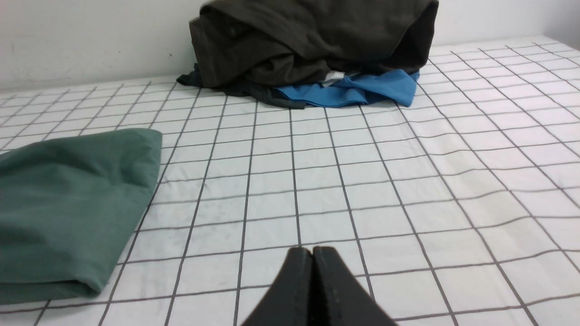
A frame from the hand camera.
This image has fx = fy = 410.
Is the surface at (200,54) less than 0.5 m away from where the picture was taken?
No

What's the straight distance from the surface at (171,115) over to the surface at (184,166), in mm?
159 mm

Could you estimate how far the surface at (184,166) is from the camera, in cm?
47 cm

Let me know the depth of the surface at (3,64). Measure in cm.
74 cm

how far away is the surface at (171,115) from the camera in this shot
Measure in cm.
60 cm

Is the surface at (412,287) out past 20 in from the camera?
No

